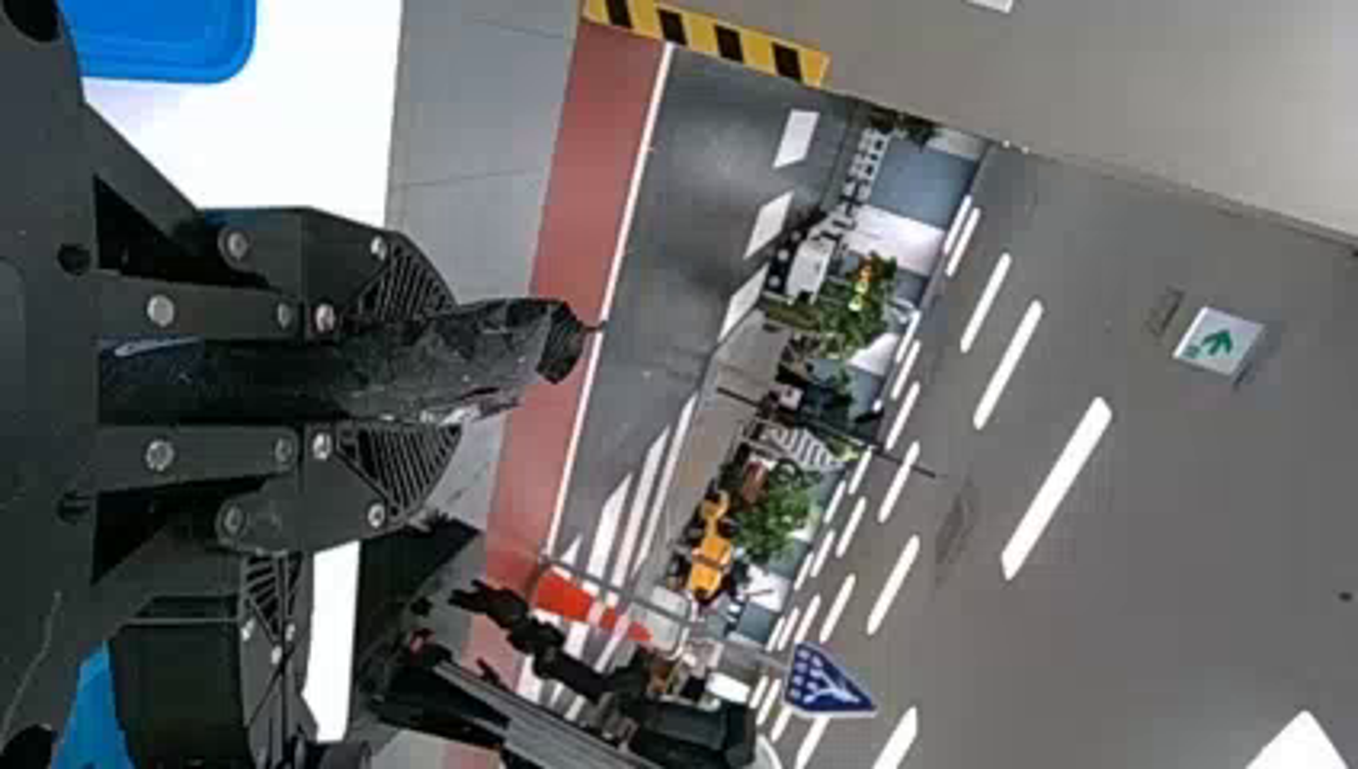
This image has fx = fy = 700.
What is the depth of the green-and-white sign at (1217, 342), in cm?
269.1
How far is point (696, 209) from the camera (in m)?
3.976
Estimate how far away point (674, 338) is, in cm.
464.4
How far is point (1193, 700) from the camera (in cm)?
236.2
